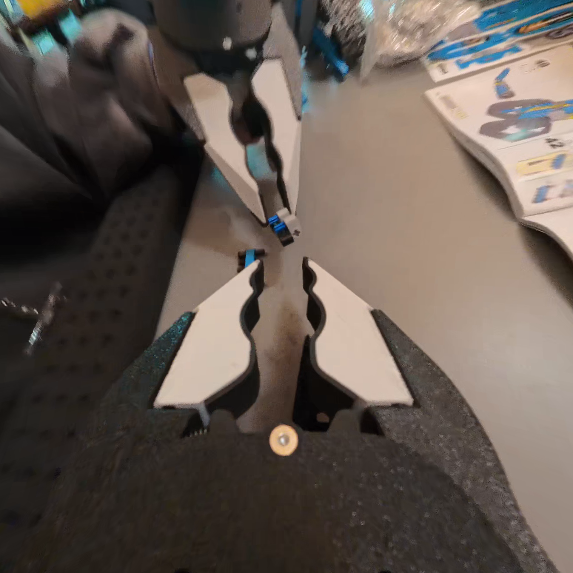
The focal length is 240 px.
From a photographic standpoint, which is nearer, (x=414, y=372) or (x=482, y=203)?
(x=414, y=372)

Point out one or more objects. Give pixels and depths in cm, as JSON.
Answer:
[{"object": "assy", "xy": [283, 229], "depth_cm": 16.0}]

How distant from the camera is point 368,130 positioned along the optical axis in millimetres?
256

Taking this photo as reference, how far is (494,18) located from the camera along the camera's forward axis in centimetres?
28.7

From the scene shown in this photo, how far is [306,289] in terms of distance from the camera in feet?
0.431

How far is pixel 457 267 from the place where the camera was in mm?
166

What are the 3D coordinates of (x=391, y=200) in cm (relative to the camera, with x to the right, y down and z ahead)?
(9.0, -7.4, 20.6)

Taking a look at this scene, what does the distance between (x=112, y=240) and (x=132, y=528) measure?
10.71 inches

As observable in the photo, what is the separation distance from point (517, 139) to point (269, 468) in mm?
269

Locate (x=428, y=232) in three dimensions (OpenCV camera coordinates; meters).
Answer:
(0.108, -0.041, 0.184)

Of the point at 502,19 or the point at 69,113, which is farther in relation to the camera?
the point at 502,19

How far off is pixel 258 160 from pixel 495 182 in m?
0.227

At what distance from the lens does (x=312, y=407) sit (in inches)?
5.87

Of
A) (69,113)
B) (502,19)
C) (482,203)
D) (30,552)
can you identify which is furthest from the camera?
(502,19)

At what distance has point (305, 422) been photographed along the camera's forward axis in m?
0.146

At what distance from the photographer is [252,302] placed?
0.101 metres

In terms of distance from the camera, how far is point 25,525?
0.140 metres

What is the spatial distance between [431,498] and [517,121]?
0.283 meters
